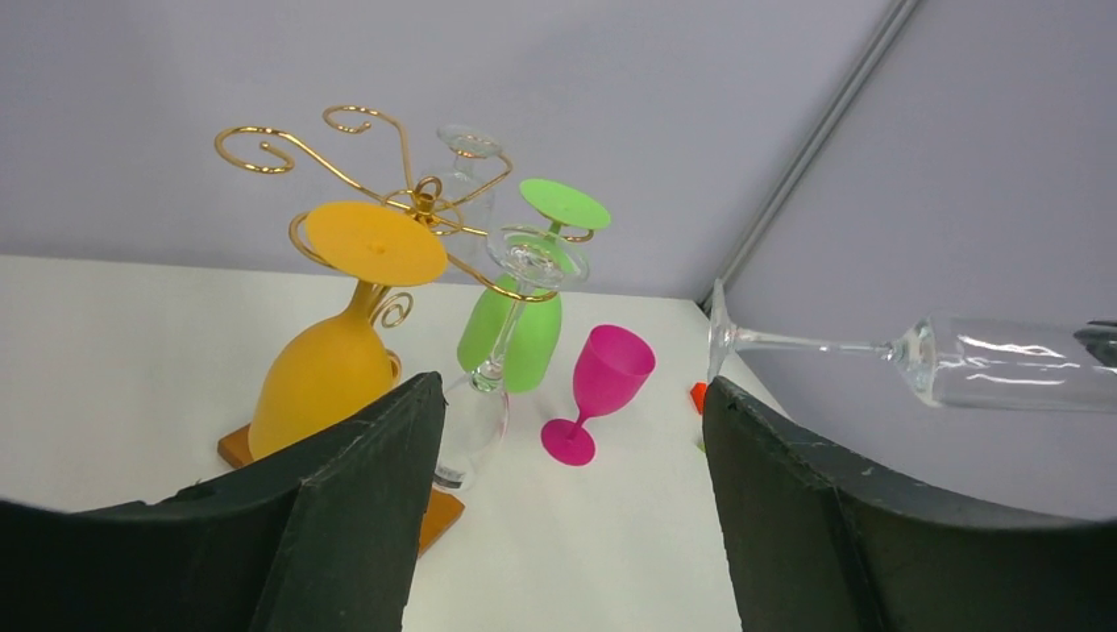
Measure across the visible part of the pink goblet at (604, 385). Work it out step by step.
Actual size: about 18.5 cm
Endpoints: (565, 463), (631, 332)
Size in the image = sqrt((631 - 565)^2 + (463 - 332)^2) = 147 px
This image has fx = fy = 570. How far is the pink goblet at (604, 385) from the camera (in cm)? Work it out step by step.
Distance = focal length * actual size / size in the image = 570 * 18.5 / 147 = 71.7 cm
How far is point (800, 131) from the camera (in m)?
1.01
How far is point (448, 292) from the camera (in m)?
0.88
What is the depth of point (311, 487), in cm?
7.7
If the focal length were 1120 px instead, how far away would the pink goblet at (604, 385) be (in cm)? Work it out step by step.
Distance = focal length * actual size / size in the image = 1120 * 18.5 / 147 = 141.0 cm
